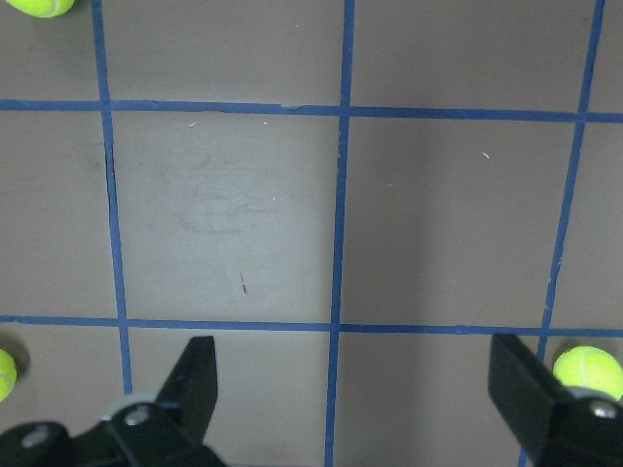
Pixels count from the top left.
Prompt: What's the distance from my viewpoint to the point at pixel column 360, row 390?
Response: about 54.0 centimeters

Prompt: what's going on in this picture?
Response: a robot gripper's two black fingers hang over a grey surface marked with a grid of blue lines, with a few yellow-green tennis balls near the edges.

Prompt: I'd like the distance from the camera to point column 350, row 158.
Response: about 47.0 centimeters

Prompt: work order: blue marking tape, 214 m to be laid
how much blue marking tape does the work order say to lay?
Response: the work order says to lay 214 m of it.

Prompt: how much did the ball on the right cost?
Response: can't tell from a photo

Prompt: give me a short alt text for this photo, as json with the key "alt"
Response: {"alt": "black gripper fingers above a grey surface with a blue line grid and tennis balls around the edges"}

